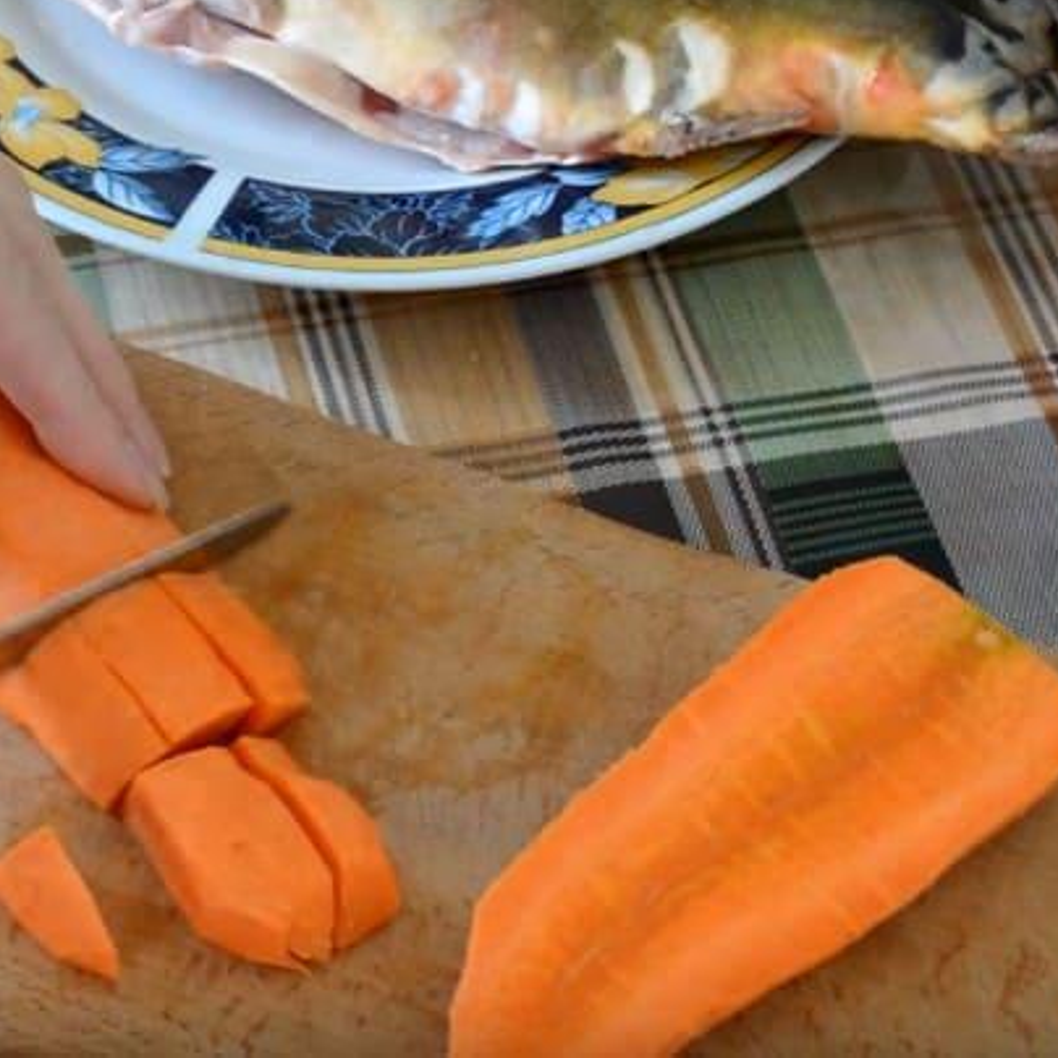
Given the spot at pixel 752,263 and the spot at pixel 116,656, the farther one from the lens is the spot at pixel 752,263.
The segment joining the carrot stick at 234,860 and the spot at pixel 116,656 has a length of 5.0 centimeters.
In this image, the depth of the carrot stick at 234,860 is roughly 66.0 centimeters.
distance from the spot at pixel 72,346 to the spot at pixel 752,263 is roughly 17.7 centimeters
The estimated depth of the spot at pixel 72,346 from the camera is 71.7 centimeters.
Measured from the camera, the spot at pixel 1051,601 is 74.0 centimeters away.
